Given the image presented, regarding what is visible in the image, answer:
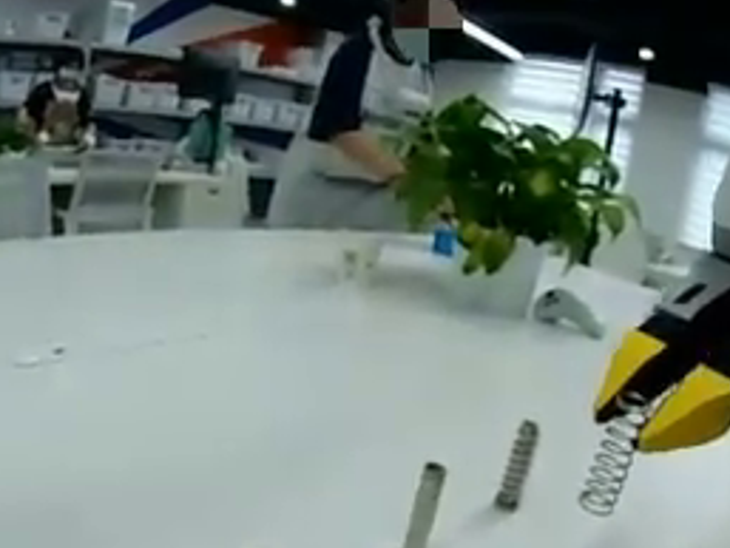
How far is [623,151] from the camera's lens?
4.728 m

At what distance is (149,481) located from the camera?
1.039 feet

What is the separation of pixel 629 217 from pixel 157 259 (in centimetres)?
78.3

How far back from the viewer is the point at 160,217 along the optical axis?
2933mm

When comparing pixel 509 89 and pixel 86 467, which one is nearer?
pixel 86 467

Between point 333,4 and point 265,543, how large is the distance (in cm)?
578.3

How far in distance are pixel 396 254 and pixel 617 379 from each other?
3.624ft

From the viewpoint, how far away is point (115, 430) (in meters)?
0.369

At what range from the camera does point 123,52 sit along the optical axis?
4410 mm

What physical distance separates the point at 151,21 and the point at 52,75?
39.85 inches

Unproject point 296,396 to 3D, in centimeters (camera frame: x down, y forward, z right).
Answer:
(9.8, 47.5, -5.5)

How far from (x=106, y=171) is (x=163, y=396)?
2.540 metres

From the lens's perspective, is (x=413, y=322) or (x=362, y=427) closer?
(x=362, y=427)

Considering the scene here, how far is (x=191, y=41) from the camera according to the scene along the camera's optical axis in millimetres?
4894

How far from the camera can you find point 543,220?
87.2 cm

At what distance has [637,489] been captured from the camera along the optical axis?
0.402 m

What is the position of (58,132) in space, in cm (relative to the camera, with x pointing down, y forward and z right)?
(-104.1, 356.8, -200.1)

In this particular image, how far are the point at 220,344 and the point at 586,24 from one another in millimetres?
4941

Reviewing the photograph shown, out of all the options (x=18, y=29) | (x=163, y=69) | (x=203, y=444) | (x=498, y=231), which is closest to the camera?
(x=203, y=444)

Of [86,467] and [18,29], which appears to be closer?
[86,467]

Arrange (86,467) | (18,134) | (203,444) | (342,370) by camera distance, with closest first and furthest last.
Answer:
(86,467), (203,444), (342,370), (18,134)

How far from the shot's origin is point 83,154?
258.7 centimetres

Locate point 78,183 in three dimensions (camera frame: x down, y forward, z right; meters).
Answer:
(-0.481, 2.571, -1.319)
